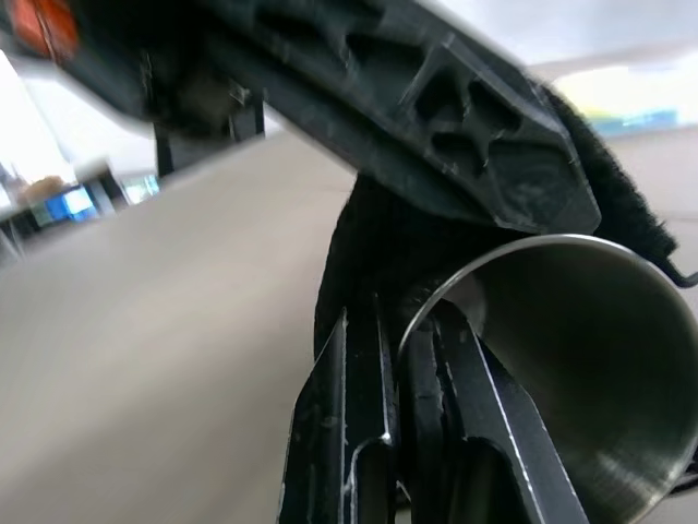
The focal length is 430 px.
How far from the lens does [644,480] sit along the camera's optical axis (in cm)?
8.2

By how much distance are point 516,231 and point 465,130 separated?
2.3 cm

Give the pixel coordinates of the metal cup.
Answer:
(567,360)

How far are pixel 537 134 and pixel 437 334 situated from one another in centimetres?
3.6

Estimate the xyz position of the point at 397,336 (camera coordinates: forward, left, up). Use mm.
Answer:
(73, -9, -13)

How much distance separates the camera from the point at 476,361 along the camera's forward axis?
0.066 meters

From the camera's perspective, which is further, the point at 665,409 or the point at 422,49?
the point at 665,409

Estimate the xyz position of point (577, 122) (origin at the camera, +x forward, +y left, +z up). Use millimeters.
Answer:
(77, -43, 25)

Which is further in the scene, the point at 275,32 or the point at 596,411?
the point at 596,411

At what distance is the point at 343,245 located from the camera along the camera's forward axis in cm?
9.2

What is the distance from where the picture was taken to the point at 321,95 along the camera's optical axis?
0.215ft

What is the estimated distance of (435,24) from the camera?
0.204 feet

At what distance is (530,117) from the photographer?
6.6cm

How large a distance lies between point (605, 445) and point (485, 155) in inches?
2.76

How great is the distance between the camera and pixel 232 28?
65 millimetres

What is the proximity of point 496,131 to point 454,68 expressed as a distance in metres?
0.012

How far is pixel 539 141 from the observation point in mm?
68
